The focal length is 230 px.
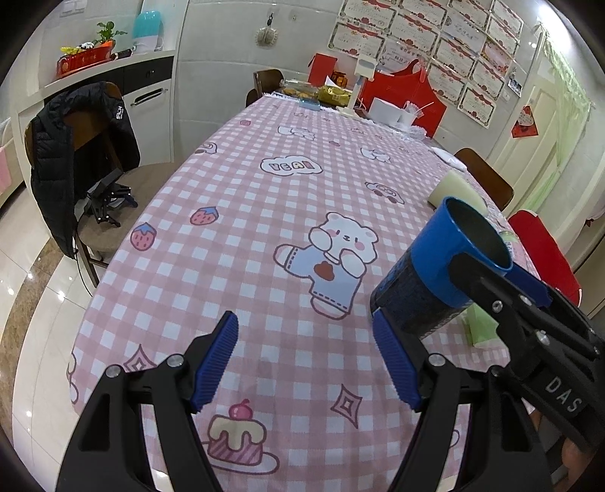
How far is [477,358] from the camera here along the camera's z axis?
0.182 metres

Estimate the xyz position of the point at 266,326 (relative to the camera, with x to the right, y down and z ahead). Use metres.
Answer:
(-0.027, 0.053, 0.162)

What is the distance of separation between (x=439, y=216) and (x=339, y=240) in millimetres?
129

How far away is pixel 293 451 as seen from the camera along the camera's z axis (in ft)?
0.347

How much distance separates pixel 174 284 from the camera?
16.0cm

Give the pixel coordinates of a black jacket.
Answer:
[75,159]

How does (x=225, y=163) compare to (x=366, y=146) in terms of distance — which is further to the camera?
(x=366, y=146)

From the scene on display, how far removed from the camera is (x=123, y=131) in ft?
1.832

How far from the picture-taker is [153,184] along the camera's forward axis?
676mm

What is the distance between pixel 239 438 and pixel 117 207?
76.4 centimetres

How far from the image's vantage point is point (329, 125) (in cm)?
52.6

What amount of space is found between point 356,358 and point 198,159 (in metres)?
0.297

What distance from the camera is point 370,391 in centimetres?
14.4

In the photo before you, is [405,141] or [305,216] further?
[405,141]

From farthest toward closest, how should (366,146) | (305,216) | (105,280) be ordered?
1. (366,146)
2. (305,216)
3. (105,280)

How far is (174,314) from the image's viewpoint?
0.476 feet

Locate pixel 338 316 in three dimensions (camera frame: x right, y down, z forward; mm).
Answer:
(27, 51, 181)

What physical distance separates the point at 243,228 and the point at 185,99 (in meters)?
1.358
